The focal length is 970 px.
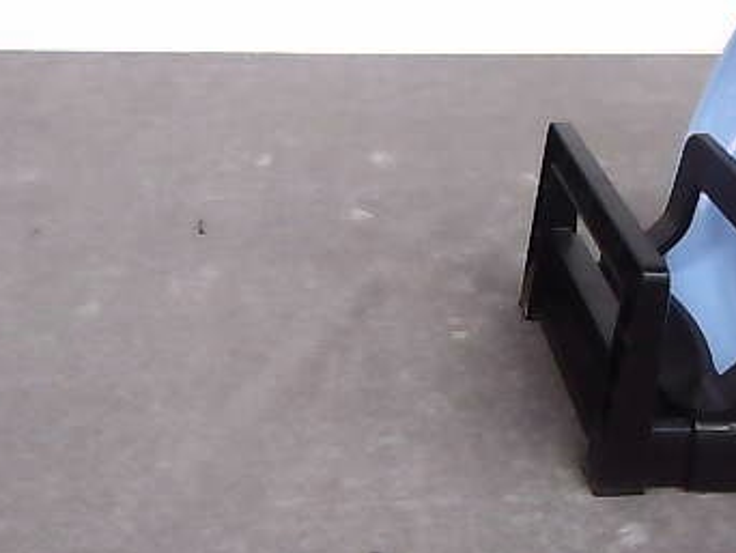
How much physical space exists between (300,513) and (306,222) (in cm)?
20.6

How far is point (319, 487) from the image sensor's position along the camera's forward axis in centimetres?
30.7

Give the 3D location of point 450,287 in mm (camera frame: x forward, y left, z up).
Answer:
(425, -36, -5)

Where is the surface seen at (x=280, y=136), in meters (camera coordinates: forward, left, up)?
(0.575, 0.051, 0.081)

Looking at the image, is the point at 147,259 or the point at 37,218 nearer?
the point at 147,259

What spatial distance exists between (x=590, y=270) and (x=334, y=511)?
12.6cm

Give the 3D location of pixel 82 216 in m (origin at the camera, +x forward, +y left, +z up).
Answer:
(0.473, 0.138, 0.029)

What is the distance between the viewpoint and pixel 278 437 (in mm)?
328

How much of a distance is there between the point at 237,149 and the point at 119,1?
204mm

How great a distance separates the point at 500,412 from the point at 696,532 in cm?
7.8

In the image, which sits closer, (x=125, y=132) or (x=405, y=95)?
(x=125, y=132)

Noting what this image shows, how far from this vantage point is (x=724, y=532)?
29.6 centimetres

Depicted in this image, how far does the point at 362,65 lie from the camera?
2.288 ft

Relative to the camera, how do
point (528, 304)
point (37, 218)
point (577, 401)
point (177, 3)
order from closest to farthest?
point (577, 401) < point (528, 304) < point (37, 218) < point (177, 3)

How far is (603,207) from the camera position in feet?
1.025

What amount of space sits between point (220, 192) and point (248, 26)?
239mm

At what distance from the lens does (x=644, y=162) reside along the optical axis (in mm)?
552

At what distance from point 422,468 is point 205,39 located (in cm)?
47.2

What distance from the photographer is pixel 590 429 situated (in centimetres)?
32.0

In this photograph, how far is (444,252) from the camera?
453mm

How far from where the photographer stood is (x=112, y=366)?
36.2cm

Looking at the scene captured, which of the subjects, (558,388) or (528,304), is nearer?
(558,388)

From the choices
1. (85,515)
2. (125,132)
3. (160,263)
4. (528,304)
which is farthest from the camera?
(125,132)
